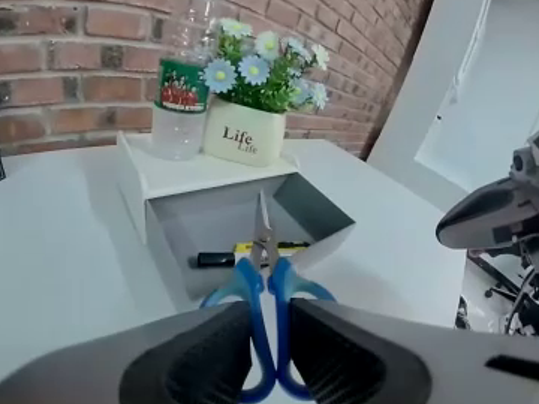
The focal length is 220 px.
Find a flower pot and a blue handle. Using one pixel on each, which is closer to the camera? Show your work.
Flower pot: pixel (238, 133), depth ≈ 29.1 cm
Blue handle: pixel (285, 283), depth ≈ 11.6 cm
Compare the depths: 11.6 < 29.1
Closer: blue handle
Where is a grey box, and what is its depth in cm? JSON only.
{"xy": [189, 225], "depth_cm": 27.0}
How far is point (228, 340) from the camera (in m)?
0.080
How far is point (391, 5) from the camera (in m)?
0.743
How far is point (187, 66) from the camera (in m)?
0.216
